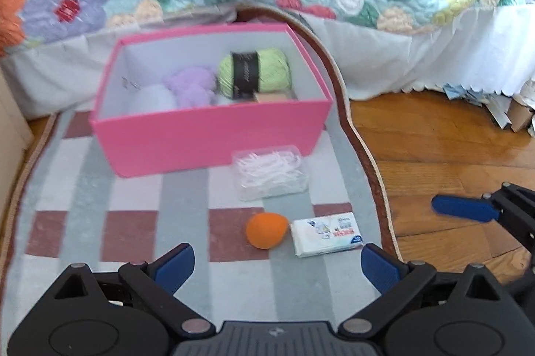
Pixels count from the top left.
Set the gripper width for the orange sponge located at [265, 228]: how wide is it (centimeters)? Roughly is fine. 4 cm
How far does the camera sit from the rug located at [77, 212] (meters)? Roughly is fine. 0.29 m
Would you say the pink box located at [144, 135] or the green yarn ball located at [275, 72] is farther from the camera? The green yarn ball
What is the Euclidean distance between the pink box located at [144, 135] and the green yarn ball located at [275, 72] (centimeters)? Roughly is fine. 22 cm
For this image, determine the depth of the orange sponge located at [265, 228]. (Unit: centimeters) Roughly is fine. 29 cm
